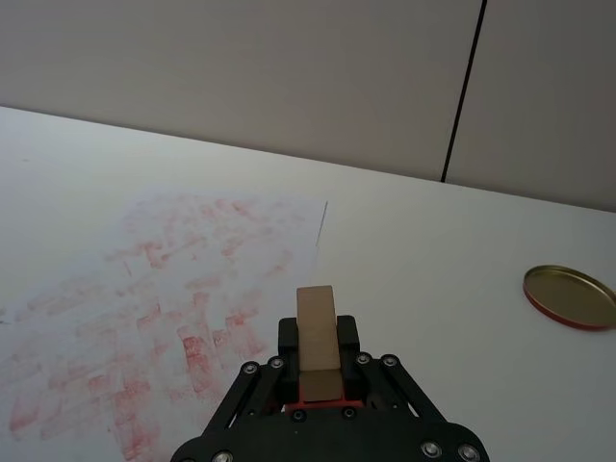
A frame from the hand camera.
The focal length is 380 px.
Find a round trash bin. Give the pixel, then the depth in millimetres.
I can't see the round trash bin here.
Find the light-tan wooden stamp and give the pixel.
(317, 341)
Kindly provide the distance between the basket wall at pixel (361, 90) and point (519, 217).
This photo doesn't show any basket wall.
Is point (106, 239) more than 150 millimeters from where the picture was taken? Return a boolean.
True
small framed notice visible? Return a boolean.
False
